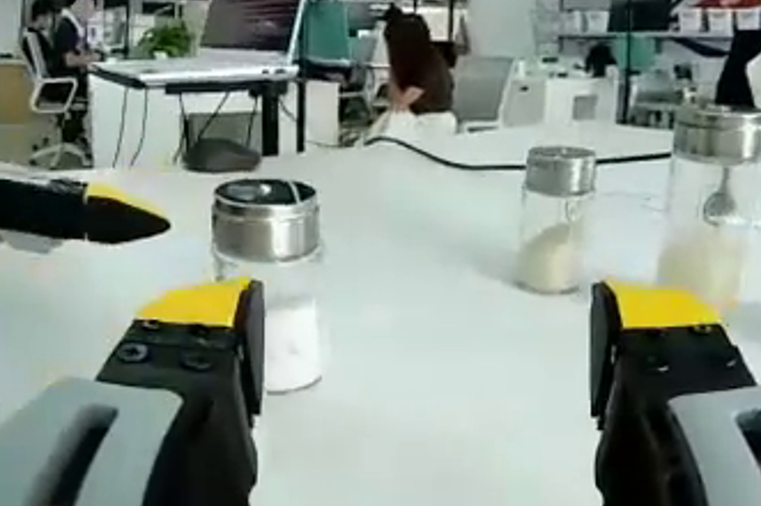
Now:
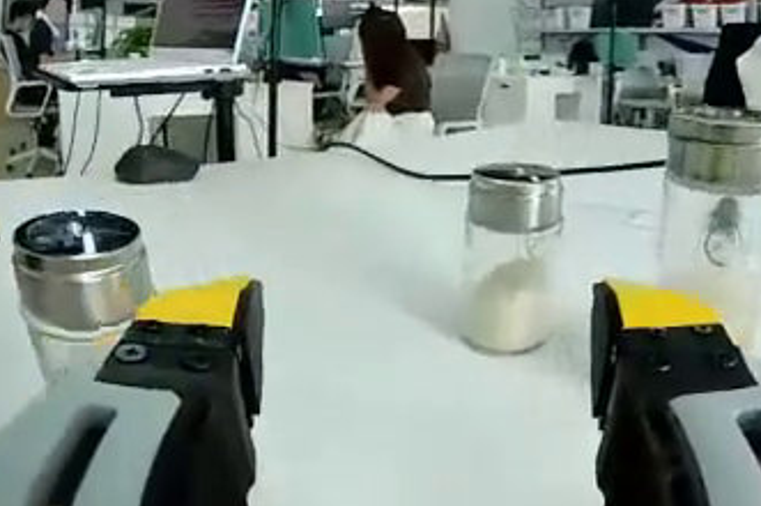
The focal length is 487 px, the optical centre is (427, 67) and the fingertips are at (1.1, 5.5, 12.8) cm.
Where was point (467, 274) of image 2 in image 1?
[521, 234]
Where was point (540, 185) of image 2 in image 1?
[580, 160]
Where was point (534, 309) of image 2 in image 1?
[572, 260]
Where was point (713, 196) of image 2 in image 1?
[708, 167]
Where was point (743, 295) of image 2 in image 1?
[729, 241]
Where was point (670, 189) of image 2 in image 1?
[675, 165]
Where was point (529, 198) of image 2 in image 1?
[572, 169]
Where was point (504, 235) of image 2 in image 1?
[551, 199]
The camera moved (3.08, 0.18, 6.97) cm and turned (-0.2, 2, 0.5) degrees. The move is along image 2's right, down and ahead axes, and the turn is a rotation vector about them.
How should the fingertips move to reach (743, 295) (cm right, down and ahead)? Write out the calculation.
Same point in image 1: (729, 241)
Lens distortion: too large to triangulate
Depth by eye ≈ 13.7 cm
Right of the camera ≈ 11.7 cm
Down from the camera ≈ 8.4 cm
From the fingertips = (right, down, depth) − fingertips = (11.7, 8.4, 13.7) − (1.1, 5.5, 12.8) = (10.6, 2.9, 0.9) cm
Between the fingers? no
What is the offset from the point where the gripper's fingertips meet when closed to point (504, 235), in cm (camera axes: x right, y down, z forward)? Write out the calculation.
Same point in image 1: (551, 199)
Lens distortion: small
With the camera's turn undone = (551, 199) rotated by (0.2, -2, -0.5) degrees = (534, 195)
Shift in y = 195 − 235 = -40 px
Pixels from centre = 195 − 67 = 128 px
Depth = (focal length × move down − pixels from centre × move ahead) / shift = (487 × 0.18 − 128 × 6.97) / (-40) = (87.66 − 892.16) / (-40) = -804.5 / (-40) = 20.1 cm
Right of the camera ≈ 3.4 cm
Down from the camera ≈ 7.3 cm
From the fingertips = (right, down, depth) − fingertips = (3.4, 7.3, 20.1) − (1.1, 5.5, 12.8) = (2.3, 1.8, 7.3) cm
Between the fingers? no
